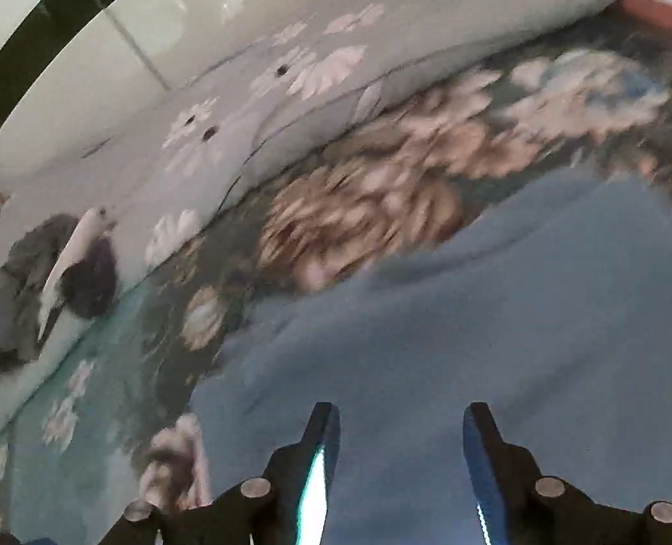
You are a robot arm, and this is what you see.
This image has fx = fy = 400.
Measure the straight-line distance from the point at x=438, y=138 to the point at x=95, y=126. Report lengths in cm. Measured in 3D, the distance from the point at x=438, y=138 to the point at x=95, y=126 is 155.9 centimeters.
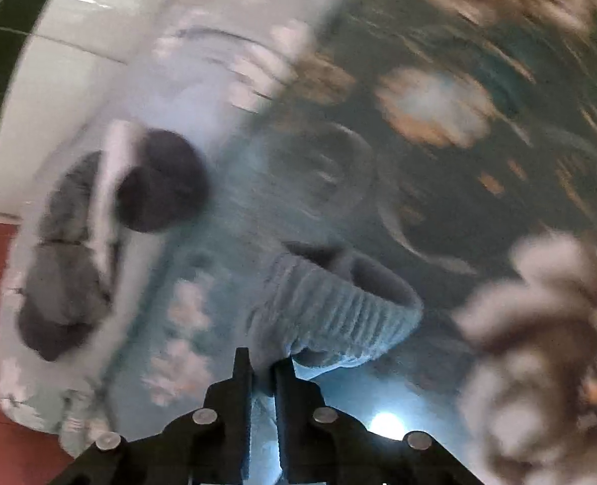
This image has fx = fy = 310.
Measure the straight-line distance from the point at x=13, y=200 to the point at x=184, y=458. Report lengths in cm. Measured in 3D, the distance from the point at x=13, y=200 to the point at x=184, y=458 is 176.2 centimeters.
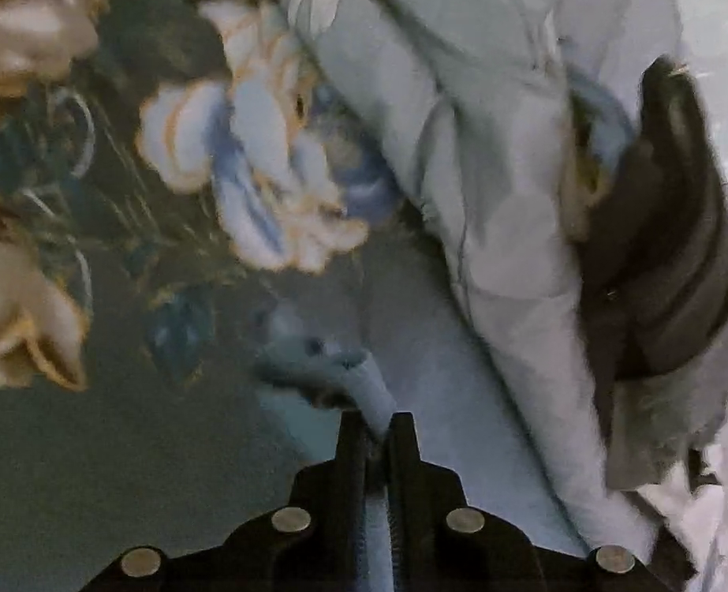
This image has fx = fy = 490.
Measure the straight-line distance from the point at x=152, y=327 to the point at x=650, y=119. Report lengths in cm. Measured in 3D, the distance from the point at x=152, y=327 to the point at x=650, y=119 is 38.2 centimeters.
